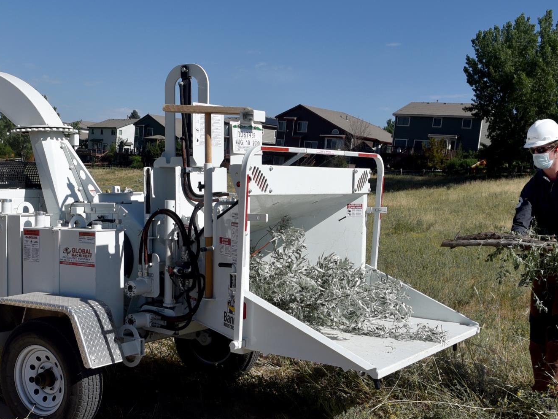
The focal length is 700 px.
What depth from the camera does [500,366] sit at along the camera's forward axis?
5.96 m

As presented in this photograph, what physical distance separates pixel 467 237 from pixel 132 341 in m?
2.62

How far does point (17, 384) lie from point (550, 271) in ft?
13.1

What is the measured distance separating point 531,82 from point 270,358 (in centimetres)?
4604

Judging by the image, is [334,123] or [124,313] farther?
[334,123]

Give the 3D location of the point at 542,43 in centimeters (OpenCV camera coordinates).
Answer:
(1849, -1162, 5104)

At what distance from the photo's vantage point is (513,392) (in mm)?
5598

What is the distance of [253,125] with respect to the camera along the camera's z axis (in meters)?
5.04

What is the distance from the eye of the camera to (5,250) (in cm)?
550

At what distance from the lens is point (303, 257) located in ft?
18.7

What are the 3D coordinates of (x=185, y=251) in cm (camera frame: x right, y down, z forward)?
(-69, 31, 515)

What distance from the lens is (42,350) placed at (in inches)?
197

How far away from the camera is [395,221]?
18.8 m

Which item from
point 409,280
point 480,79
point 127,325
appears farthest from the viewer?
point 480,79

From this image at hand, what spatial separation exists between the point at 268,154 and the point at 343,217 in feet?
3.51

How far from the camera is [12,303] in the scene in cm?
506

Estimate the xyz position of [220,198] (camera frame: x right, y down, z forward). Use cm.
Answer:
(-42, -8, 509)

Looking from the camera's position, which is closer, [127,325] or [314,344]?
[314,344]

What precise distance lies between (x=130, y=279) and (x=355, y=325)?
5.70 feet

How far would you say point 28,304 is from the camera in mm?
4942

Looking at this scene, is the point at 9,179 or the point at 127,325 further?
the point at 9,179

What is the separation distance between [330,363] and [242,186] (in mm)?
1231

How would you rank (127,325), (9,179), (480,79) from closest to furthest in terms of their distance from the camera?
1. (127,325)
2. (9,179)
3. (480,79)
